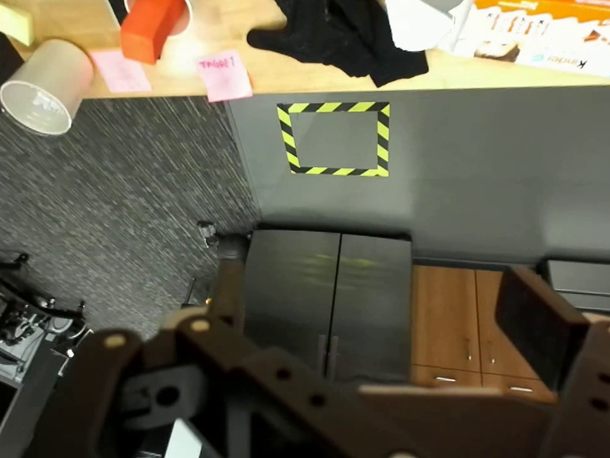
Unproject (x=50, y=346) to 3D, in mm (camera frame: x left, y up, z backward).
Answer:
(2613, -1212, -4696)

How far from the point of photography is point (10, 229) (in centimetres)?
344.9

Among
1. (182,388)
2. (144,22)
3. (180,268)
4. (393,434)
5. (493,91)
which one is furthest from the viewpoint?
(180,268)

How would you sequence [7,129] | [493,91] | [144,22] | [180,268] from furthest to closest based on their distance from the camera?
1. [180,268]
2. [7,129]
3. [493,91]
4. [144,22]

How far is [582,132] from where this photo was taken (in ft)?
6.050

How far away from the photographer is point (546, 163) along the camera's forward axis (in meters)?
2.014

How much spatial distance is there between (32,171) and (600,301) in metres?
3.269

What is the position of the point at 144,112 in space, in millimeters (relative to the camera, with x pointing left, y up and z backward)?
(762, 554, -2187)

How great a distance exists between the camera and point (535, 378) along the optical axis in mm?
2372

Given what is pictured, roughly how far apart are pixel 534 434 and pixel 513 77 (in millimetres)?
649

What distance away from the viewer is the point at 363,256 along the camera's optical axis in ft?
8.954

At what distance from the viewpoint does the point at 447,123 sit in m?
1.918

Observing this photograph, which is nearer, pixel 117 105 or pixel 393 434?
pixel 393 434

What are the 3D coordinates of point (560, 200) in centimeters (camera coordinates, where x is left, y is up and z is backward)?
(-118.0, 13.4, -220.1)

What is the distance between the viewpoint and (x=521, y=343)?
0.484 ft

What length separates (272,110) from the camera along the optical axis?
2.024 m

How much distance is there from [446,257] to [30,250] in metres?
3.192

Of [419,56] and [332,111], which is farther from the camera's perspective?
[332,111]

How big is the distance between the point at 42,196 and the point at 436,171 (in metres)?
2.445

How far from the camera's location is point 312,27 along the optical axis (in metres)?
0.576

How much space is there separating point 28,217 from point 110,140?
1.327 meters

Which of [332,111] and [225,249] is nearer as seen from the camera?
[332,111]

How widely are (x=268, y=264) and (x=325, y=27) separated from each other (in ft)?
7.425
